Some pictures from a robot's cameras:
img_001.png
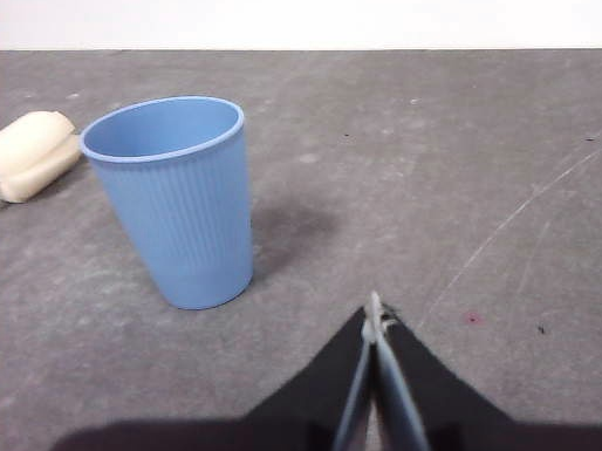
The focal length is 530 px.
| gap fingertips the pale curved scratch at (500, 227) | 25 cm. |
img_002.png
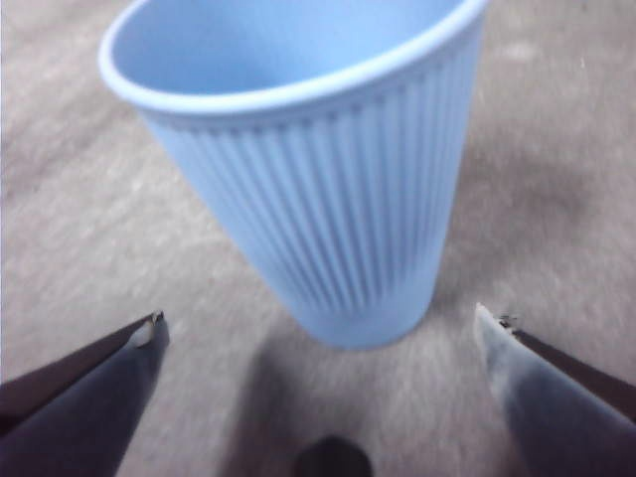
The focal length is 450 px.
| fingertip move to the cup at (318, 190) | Left 0 cm, up 5 cm and back 3 cm. |
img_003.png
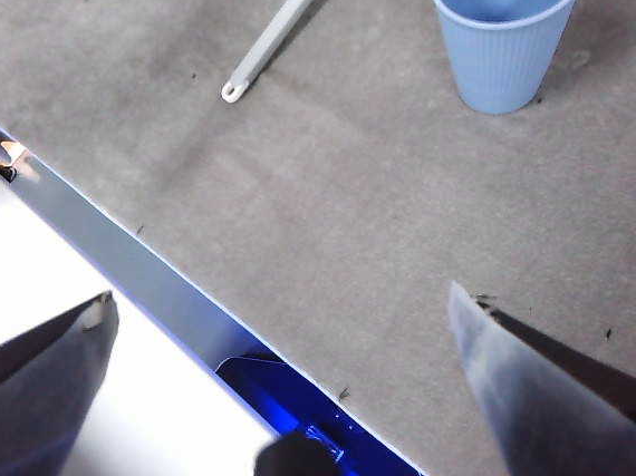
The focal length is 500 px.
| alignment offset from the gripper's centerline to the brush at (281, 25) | Left 0 cm and up 6 cm. |
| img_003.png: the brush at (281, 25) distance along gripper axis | 36 cm. |
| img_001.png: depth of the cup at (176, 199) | 26 cm. |
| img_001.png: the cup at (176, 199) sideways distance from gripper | Left 10 cm. |
